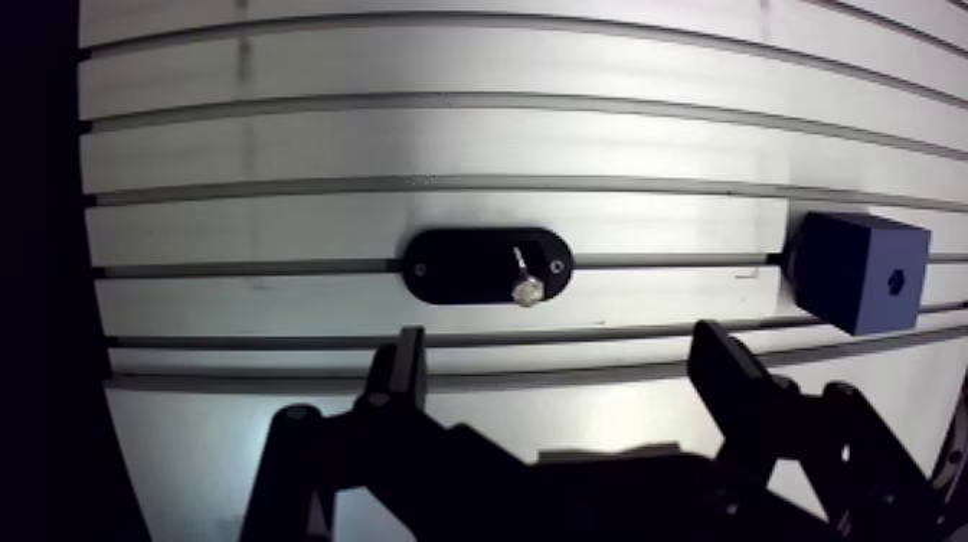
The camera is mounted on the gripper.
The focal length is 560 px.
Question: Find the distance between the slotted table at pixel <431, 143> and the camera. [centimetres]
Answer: Roughly 31.9 centimetres.

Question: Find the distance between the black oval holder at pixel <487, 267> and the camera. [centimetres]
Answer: Roughly 32.9 centimetres.

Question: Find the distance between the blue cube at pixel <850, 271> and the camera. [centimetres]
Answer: Roughly 30.5 centimetres.

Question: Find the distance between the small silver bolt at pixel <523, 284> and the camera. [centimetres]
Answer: Roughly 29.3 centimetres.

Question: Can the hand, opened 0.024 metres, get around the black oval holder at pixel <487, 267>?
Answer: No.

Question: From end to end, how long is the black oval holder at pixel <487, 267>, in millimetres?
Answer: Roughly 108 millimetres.

